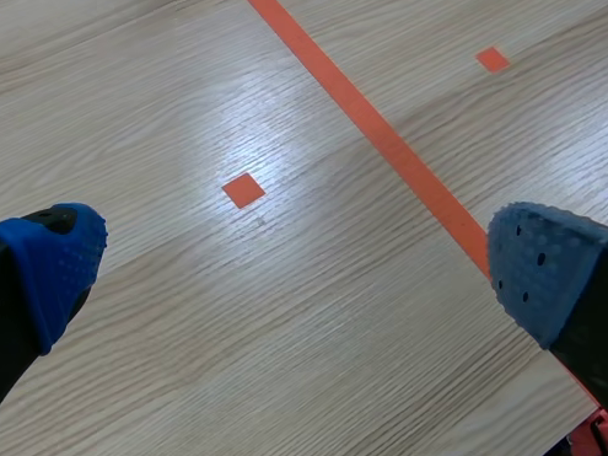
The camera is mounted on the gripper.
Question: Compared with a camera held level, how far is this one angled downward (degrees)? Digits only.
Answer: 68

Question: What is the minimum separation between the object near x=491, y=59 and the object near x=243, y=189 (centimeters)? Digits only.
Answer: 18.6

